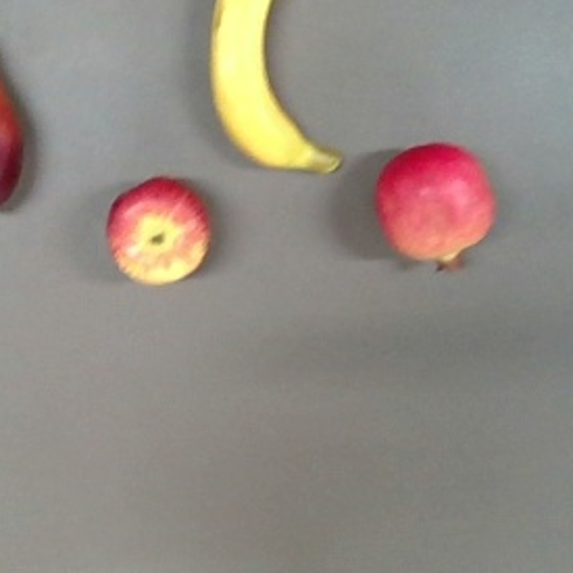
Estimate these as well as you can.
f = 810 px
If the image is split into two equal columns numbered 0 and 1 from the right, which holds the apple, column 1 or column 0?
Options: column 0 | column 1
Answer: column 1
Reading the photo row by row from the top, which of the apple or the banana would you reach first?
Options: the apple | the banana
Answer: the banana
